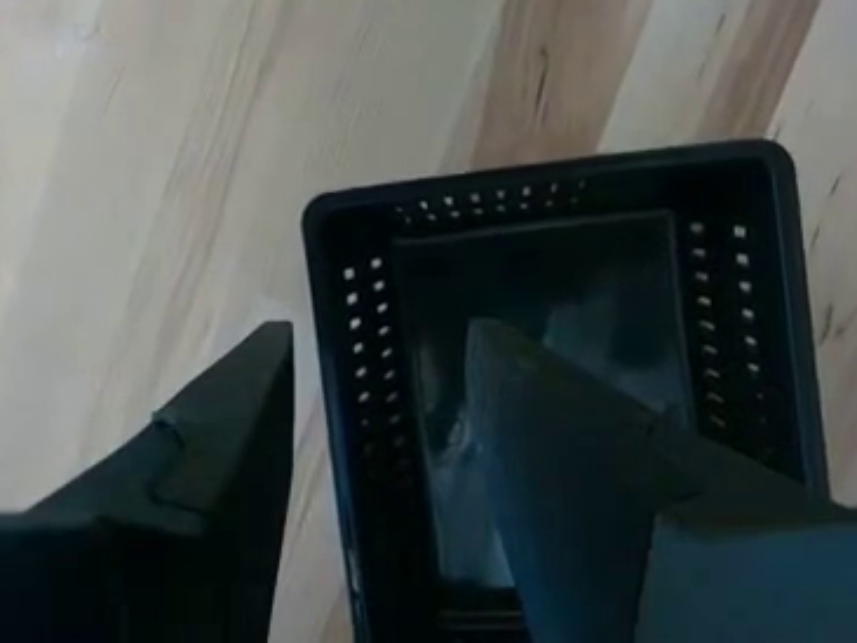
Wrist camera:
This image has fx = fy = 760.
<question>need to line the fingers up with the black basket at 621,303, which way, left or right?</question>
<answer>Right.</answer>
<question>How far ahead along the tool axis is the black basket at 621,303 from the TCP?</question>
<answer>~11.6 centimeters.</answer>
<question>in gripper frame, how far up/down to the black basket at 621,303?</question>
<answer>4.7 centimeters down.</answer>
